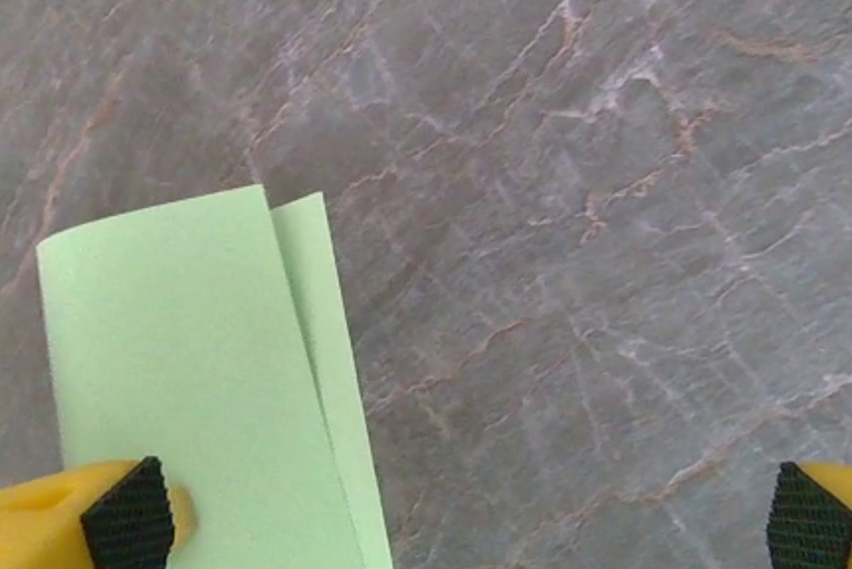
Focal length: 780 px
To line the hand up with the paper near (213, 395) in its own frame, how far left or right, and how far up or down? 78 mm to the left, then 82 mm down
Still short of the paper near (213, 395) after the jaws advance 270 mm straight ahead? no
